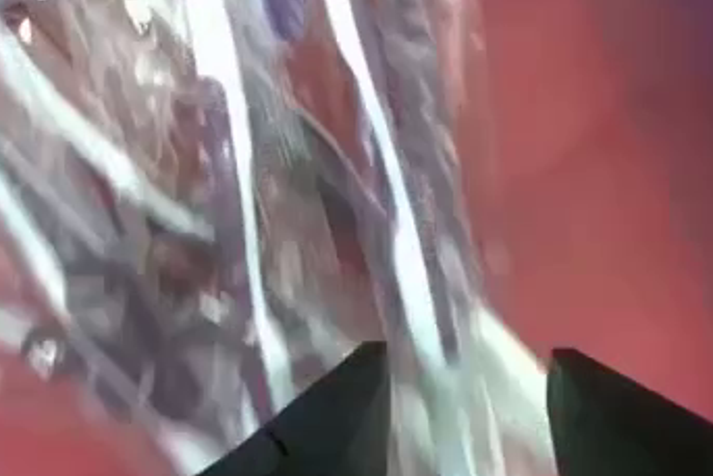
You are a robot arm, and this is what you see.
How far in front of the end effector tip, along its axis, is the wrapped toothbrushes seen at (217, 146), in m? 0.029
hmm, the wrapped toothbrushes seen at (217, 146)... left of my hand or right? left
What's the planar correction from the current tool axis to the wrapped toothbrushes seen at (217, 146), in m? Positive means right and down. [-0.046, -0.031]
